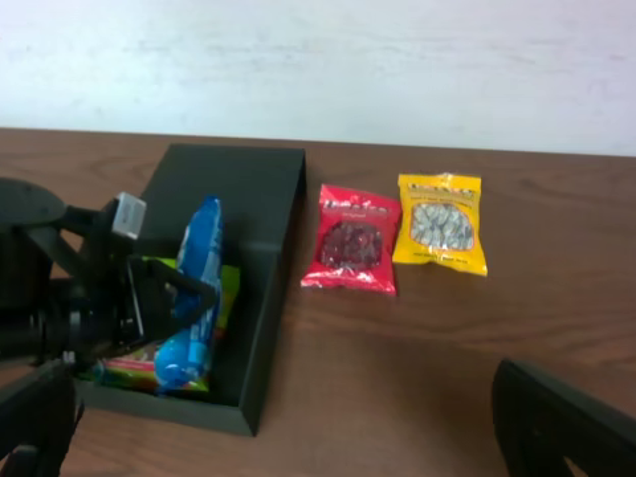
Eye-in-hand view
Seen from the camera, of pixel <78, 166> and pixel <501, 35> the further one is pixel <78, 166>.
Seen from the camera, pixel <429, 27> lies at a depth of 610 millimeters.
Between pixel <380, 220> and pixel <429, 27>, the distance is 282 millimeters.
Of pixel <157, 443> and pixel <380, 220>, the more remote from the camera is pixel <380, 220>.
